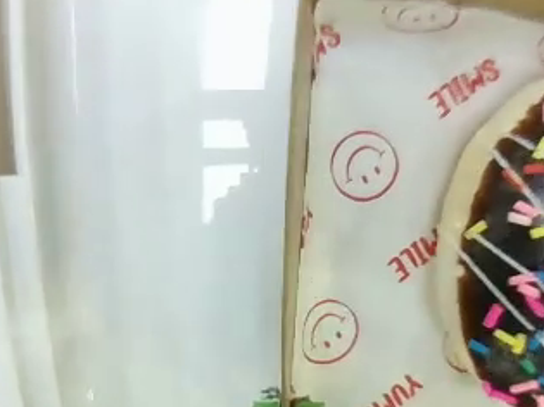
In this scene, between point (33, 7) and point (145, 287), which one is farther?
point (145, 287)

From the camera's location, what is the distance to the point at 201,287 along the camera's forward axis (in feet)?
0.57

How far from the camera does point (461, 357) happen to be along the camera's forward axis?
0.529 ft

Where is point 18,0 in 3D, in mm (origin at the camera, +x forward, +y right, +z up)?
(149, -65, 54)

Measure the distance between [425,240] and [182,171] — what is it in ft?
0.22

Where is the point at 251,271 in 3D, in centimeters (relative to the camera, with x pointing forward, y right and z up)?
(17.2, -0.6, -1.9)

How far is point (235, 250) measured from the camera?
171 millimetres

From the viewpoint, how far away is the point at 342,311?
163 mm

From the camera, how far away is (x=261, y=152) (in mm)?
167

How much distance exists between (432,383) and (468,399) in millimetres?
13

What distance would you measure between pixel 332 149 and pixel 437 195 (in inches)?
1.18

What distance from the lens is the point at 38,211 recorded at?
15.1cm

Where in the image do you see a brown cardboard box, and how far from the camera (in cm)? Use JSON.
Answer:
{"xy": [290, 271], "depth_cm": 15.9}

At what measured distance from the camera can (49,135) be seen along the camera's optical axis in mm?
157

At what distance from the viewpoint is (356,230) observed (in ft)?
0.53

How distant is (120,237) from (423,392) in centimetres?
9.6
